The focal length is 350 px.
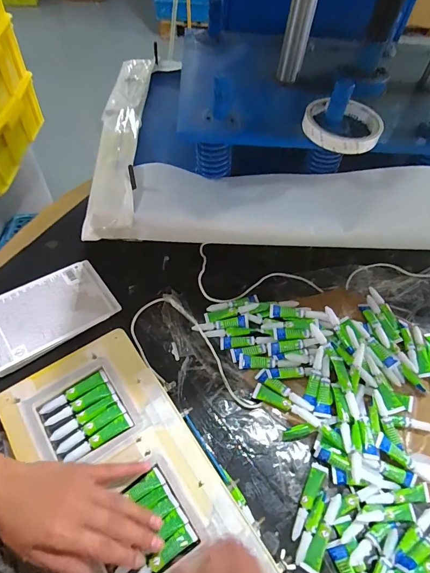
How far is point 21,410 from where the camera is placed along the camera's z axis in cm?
40.8

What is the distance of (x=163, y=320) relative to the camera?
0.517 m

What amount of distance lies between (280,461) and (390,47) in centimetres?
61.2

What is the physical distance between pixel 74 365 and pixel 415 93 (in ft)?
1.923

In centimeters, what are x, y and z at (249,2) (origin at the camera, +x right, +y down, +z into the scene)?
(6.2, -51.2, 63.3)

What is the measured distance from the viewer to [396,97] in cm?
47.7

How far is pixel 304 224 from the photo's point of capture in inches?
17.04

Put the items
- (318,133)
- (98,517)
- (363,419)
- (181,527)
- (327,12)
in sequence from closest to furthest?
1. (98,517)
2. (181,527)
3. (318,133)
4. (363,419)
5. (327,12)

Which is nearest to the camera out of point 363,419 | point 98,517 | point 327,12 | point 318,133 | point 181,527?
point 98,517

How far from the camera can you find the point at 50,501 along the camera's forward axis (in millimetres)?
314

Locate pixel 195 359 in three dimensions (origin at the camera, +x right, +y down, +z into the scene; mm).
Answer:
(-27, 103, 490)

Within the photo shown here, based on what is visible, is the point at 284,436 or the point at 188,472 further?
the point at 284,436

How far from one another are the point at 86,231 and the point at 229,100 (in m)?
0.244

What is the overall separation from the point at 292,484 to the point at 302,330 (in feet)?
0.633

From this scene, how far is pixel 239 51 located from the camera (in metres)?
0.540

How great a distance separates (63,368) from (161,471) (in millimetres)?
172

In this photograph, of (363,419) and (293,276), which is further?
(293,276)

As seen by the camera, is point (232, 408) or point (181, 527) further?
point (232, 408)

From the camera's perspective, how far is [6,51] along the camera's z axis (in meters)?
0.845

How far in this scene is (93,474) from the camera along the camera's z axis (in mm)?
345

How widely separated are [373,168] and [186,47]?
335 mm

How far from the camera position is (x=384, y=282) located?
581 mm

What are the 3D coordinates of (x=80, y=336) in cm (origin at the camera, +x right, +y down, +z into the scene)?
(-19.2, 7.1, 50.0)
